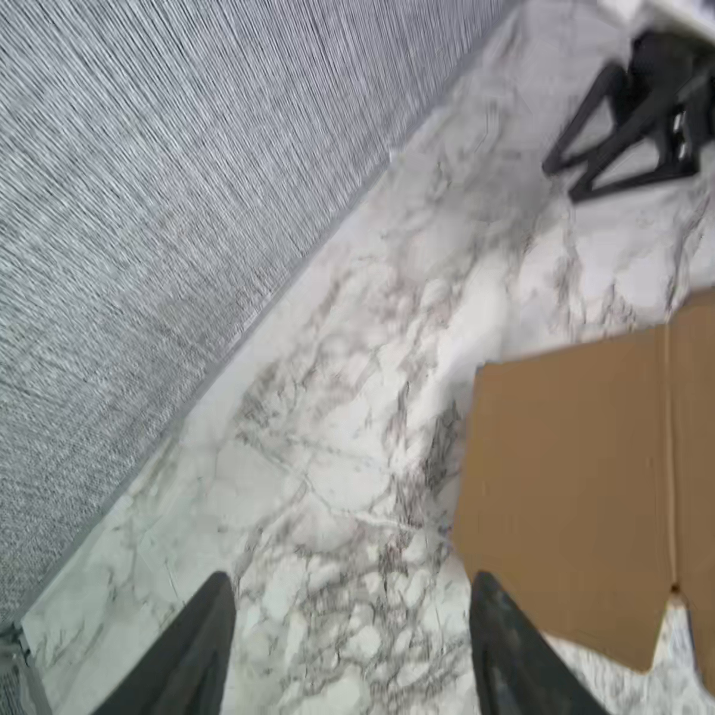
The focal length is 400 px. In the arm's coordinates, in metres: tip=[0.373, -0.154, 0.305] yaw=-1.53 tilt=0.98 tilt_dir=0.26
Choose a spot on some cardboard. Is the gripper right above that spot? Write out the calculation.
Cardboard: pixel (634, 497)
Where the gripper would land: (452, 587)
Gap right in the picture: about 0.115 m
Gap up in the picture: about 0.041 m
Picture right, in the arm's axes = (cos(yaw), sin(yaw)) = (cos(-1.53), sin(-1.53)) = (0.041, -0.999)
Picture up, in the arm's axes = (-sin(yaw), cos(yaw)) = (0.999, 0.041)
Move = gap right * picture right + gap up * picture up = 0.115 * (0.041, -0.999) + 0.041 * (0.999, 0.041) = (0.046, -0.113) m
New position = tip + move = (0.373, -0.154) + (0.046, -0.113) = (0.419, -0.267) m
Length of the move = sqrt(0.046^2 + (-0.113)^2) = 0.122 m
Lined up (within 0.02 m)? 0.122 >= 0.02, so no
